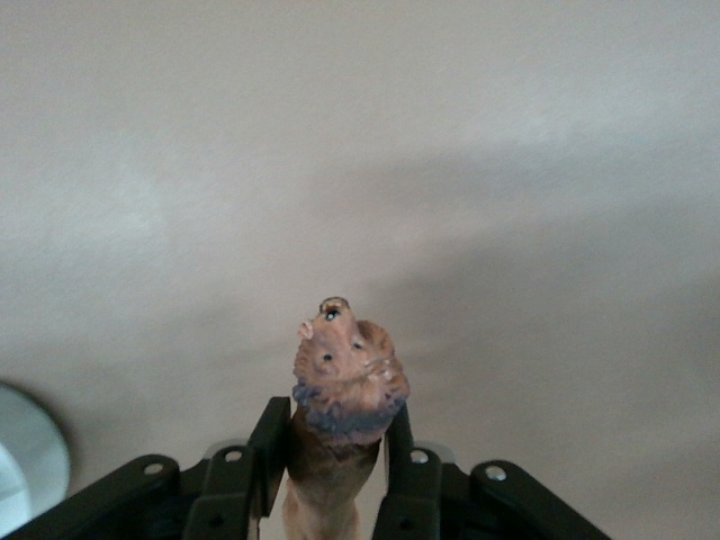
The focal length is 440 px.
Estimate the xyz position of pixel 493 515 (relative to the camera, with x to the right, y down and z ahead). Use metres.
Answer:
(0.030, 0.056, 0.101)

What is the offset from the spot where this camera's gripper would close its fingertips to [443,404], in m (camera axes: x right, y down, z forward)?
(0.063, 0.023, 0.123)

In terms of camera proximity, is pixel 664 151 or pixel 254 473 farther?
pixel 664 151

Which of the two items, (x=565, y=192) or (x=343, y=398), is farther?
(x=565, y=192)

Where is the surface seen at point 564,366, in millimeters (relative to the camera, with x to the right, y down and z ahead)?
(134, 61, 290)

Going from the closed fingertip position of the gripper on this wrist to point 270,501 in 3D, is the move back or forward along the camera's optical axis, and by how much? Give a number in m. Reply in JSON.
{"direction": "back", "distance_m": 0.036}

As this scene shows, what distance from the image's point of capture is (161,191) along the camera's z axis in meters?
0.25

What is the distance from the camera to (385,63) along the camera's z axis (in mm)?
248

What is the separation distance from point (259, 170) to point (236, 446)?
0.17 metres

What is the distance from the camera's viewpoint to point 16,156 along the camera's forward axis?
241 mm

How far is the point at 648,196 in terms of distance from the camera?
0.27 m

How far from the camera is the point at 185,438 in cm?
27.7

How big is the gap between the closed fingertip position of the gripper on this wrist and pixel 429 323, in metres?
0.13

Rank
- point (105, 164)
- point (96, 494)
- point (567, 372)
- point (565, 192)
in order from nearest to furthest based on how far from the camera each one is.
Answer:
point (96, 494)
point (105, 164)
point (565, 192)
point (567, 372)

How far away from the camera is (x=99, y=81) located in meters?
0.24

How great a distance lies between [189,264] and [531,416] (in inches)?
9.57

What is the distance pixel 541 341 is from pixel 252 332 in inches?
7.34

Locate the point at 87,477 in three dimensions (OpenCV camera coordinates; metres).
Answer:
(-0.177, 0.130, 0.277)

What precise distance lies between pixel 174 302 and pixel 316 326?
0.598 feet

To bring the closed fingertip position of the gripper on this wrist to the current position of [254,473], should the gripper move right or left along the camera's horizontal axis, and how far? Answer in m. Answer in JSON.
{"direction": "left", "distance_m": 0.018}

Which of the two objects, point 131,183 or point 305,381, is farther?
point 131,183

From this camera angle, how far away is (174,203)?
252 millimetres

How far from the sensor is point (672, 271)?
0.934 feet

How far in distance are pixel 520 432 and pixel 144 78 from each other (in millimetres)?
319

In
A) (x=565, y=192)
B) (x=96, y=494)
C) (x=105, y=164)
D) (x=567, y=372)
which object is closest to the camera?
(x=96, y=494)

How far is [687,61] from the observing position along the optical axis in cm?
26.2

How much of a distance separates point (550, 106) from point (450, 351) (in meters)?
0.16
